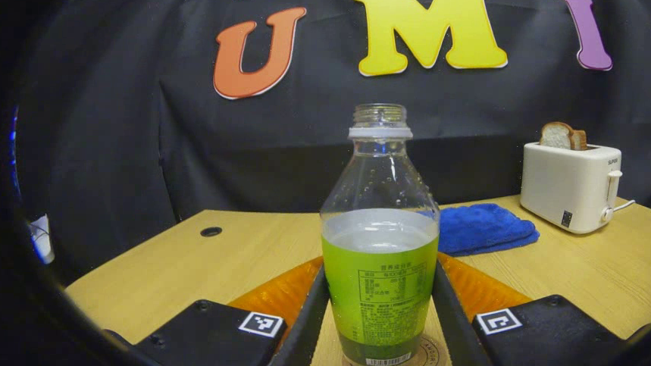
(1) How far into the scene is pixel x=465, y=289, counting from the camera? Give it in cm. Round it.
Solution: 8 cm
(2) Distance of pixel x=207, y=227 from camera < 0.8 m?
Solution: yes
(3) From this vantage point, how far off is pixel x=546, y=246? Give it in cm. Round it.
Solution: 24 cm
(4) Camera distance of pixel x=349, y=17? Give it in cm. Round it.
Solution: 43 cm
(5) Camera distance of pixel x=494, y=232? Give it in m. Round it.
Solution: 0.29 m
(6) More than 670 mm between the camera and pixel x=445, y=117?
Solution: no
